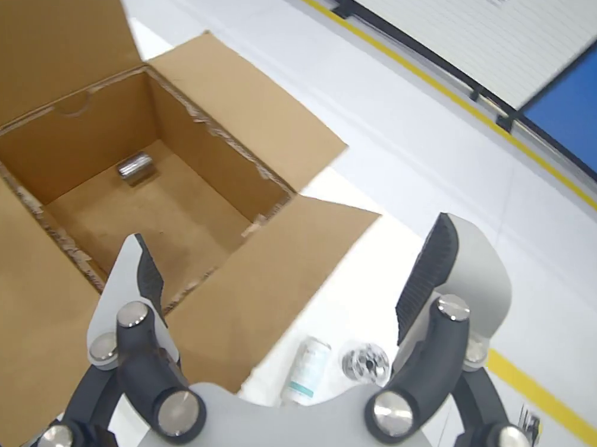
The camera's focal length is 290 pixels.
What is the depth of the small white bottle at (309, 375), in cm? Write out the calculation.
Real size ≈ 4.6 cm
Endpoints: (290, 367), (321, 380)
Size in pixels = √((321 - 290)² + (380 - 367)²) = 34 px
Distance from the camera = focal length · real size / size in pixels = 290 · 4.6 / 34 = 39.2 cm
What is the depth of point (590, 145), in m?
1.88
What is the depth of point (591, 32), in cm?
149.8
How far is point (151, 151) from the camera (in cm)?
51.2
